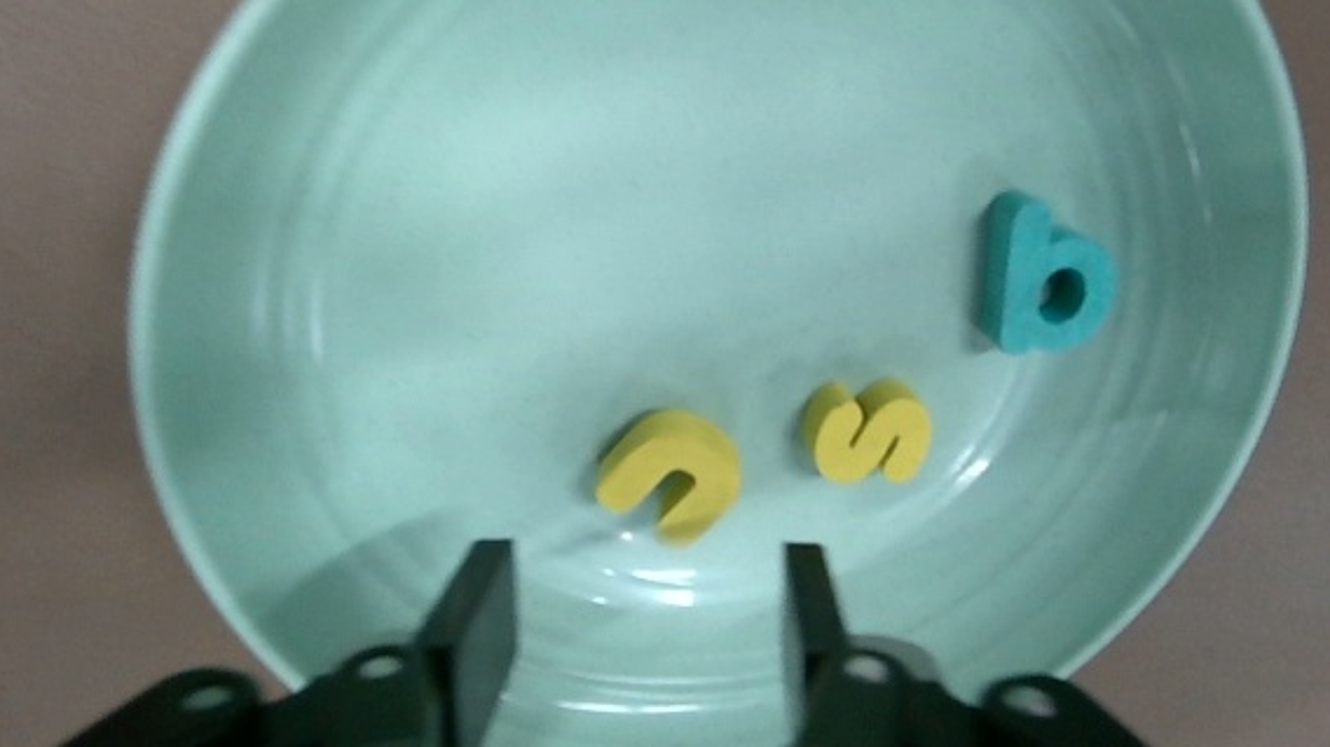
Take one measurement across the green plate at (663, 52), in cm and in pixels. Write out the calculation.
Real size: about 18.9 cm
Edge pixels: (161, 499), (1269, 29)
Apparent size = sqrt((1269 - 161)^2 + (499 - 29)^2) = 1204 px
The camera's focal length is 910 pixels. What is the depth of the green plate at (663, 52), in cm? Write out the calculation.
Depth = focal length * real size / apparent size = 910 * 18.9 / 1204 = 14.3 cm
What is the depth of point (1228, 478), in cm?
17.4
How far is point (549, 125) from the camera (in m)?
0.151
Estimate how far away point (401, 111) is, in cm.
14.5
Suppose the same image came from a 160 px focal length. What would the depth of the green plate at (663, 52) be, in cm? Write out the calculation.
Depth = focal length * real size / apparent size = 160 * 18.9 / 1204 = 2.5 cm
